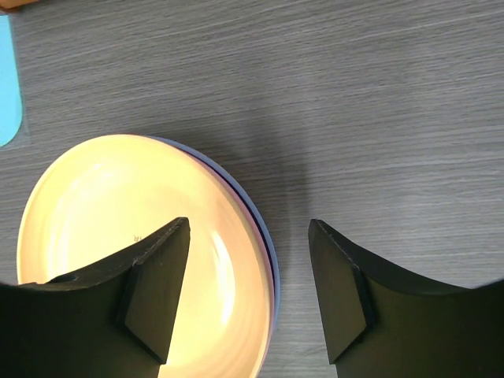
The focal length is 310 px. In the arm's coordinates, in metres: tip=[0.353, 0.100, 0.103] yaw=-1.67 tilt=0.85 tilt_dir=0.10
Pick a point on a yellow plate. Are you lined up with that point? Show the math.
Yellow plate: pixel (114, 188)
Going straight down, the gripper lands at: (262, 215)
Offset right in the picture ≈ -0.110 m
Offset up in the picture ≈ 0.014 m
Picture right, in the arm's axes = (cos(yaw), sin(yaw)) = (cos(-1.67), sin(-1.67)) = (-0.099, -0.995)
Picture up, in the arm's axes = (-sin(yaw), cos(yaw)) = (0.995, -0.099)
Move = offset right × picture right + offset up × picture up = -0.110 × (-0.099, -0.995) + 0.014 × (0.995, -0.099) = (0.025, 0.108) m
Goal = tip + move = (0.353, 0.100) + (0.025, 0.108) = (0.378, 0.208) m
Length of the move = √(0.025² + 0.108²) = 0.111 m
Lined up (within 0.02 m)? 0.111 ≥ 0.02, so no
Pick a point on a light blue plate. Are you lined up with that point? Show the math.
Light blue plate: pixel (11, 109)
Going straight down, the gripper lands at: (262, 215)
Offset right in the picture ≈ -0.235 m
Offset up in the picture ≈ 0.081 m
Picture right, in the arm's axes = (cos(yaw), sin(yaw)) = (cos(-1.67), sin(-1.67)) = (-0.099, -0.995)
Picture up, in the arm's axes = (-sin(yaw), cos(yaw)) = (0.995, -0.099)
Move = offset right × picture right + offset up × picture up = -0.235 × (-0.099, -0.995) + 0.081 × (0.995, -0.099) = (0.104, 0.226) m
Goal = tip + move = (0.353, 0.100) + (0.104, 0.226) = (0.457, 0.326) m
Length of the move = √(0.104² + 0.226²) = 0.249 m
Lined up (within 0.02 m)? 0.249 ≥ 0.02, so no
